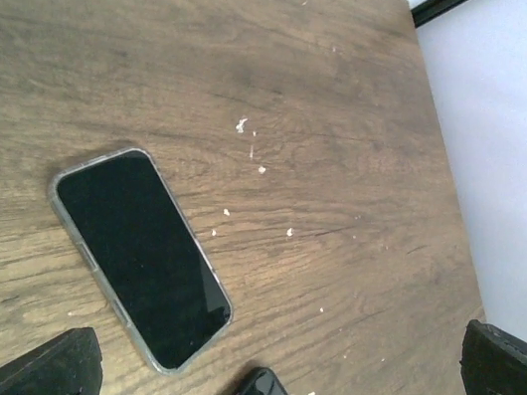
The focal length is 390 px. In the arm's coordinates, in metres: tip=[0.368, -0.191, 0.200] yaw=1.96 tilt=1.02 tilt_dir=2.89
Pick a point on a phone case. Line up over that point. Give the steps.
Phone case: at (77, 238)
Spot straight below the gripper: (54, 342)
Error right in the picture ≈ 0.001 m
Error up in the picture ≈ 0.060 m
Picture right, in the arm's axes = (cos(yaw), sin(yaw)) = (cos(1.96), sin(1.96)) = (-0.379, 0.925)
Picture up, in the arm's axes = (-sin(yaw), cos(yaw)) = (-0.925, -0.379)
Move = error right × picture right + error up × picture up = 0.001 × (-0.379, 0.925) + 0.060 × (-0.925, -0.379) = (-0.056, -0.022) m
Goal = tip + move = (0.368, -0.191) + (-0.056, -0.022) = (0.312, -0.213) m
Distance to move = √((-0.056)² + (-0.022)²) = 0.060 m
Already lined up (within 0.02 m)? 0.060 ≥ 0.02, so no
